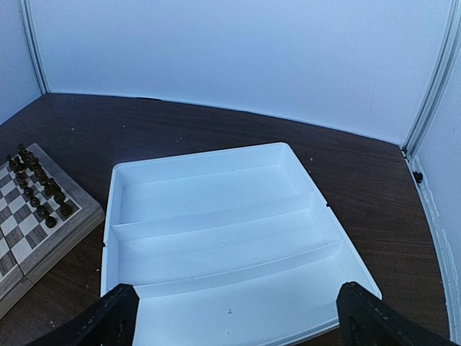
To line up with the board located at (32, 246), the gripper must shift left.
Measured from the fingertips, the white tray located at (234, 252) is 18.9 centimetres away.
To be level with the board located at (32, 246), the gripper must still advance 10.7 centimetres.
